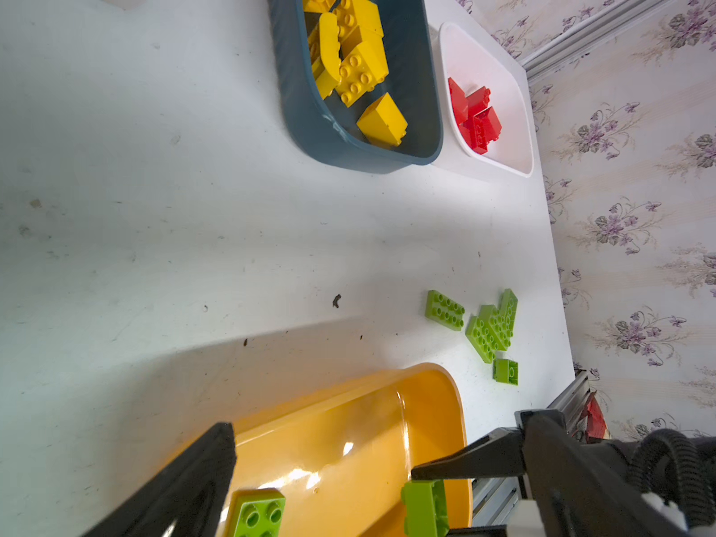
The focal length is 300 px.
<question>How far sideways must you move the gripper to be aligned with the square green lego located at (256, 508)?
A. left: 86 millimeters
B. right: 86 millimeters</question>
<answer>A.</answer>
<question>how far ahead of the gripper tips is the square green lego located at (256, 508) along its axis
A. 48 millimeters
B. 25 millimeters</question>
<answer>A.</answer>
